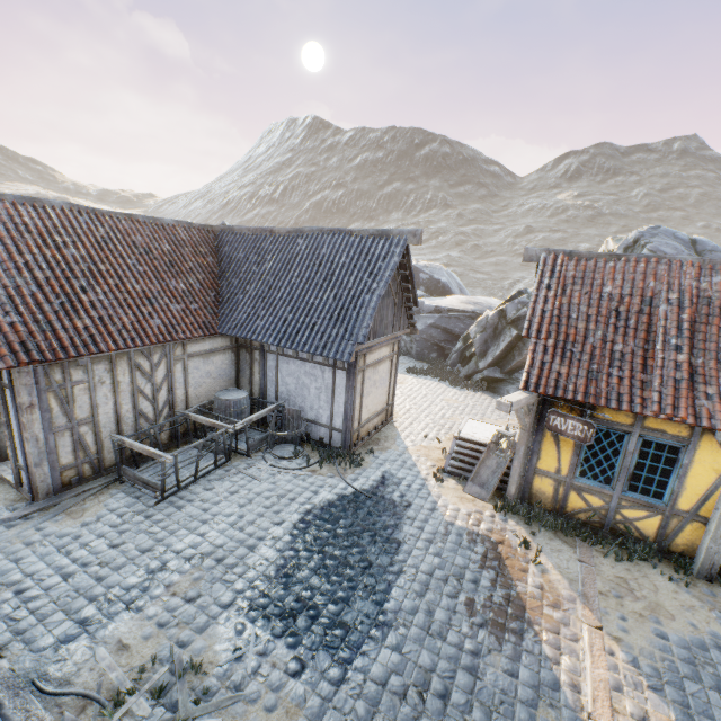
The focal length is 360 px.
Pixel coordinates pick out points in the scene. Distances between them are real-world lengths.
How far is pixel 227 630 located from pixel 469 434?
734 cm

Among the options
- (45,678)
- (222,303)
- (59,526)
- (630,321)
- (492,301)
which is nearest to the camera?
(45,678)

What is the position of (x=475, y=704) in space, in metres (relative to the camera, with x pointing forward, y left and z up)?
(4.50, -1.44, -4.30)

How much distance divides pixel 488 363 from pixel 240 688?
1467 centimetres

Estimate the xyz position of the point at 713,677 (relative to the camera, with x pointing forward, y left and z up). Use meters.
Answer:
(5.04, -4.93, -4.43)

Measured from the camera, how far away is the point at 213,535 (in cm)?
684

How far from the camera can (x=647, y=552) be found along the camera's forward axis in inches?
282

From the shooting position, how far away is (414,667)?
4859 mm

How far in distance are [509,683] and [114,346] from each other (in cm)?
919

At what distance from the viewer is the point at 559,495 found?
792 cm

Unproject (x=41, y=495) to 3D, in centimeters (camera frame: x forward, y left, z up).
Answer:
(724, 641, -270)

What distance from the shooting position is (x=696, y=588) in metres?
6.51

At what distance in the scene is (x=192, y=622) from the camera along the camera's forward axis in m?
5.21

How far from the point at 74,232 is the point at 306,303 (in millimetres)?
5824

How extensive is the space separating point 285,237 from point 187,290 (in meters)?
3.37

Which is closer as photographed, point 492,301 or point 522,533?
point 522,533

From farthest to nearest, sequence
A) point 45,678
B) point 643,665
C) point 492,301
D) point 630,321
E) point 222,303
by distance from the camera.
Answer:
point 492,301 → point 222,303 → point 630,321 → point 643,665 → point 45,678

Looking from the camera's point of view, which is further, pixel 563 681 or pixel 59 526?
pixel 59 526

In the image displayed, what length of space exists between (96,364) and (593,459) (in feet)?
34.9

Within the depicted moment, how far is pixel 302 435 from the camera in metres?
10.2

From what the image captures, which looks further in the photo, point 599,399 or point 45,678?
point 599,399

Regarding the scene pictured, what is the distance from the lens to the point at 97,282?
8.45 m

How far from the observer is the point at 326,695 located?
4.47 metres
